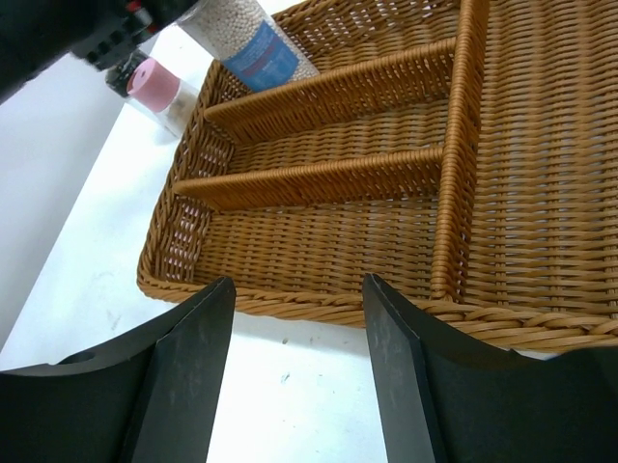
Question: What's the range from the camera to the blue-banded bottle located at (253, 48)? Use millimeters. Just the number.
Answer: 313

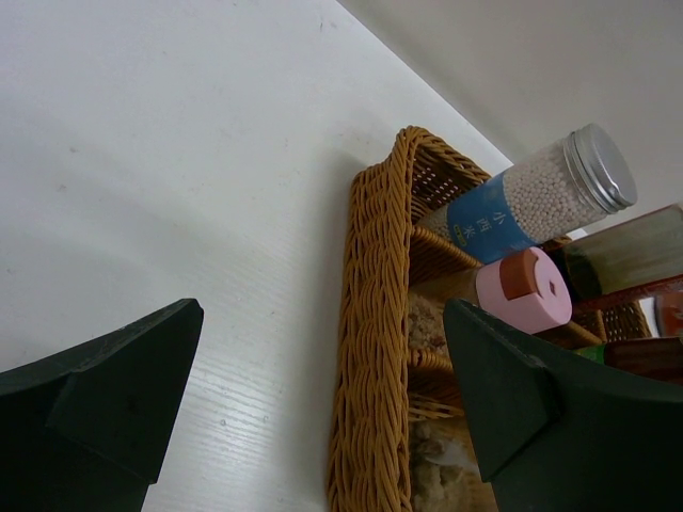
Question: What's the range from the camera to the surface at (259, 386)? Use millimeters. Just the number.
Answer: 231

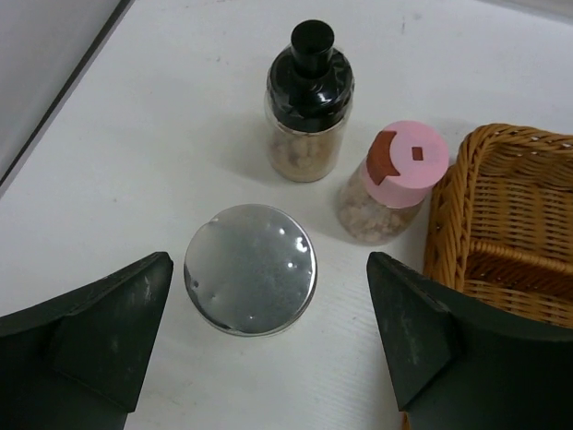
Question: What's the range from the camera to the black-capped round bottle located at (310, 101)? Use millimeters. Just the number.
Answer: 226

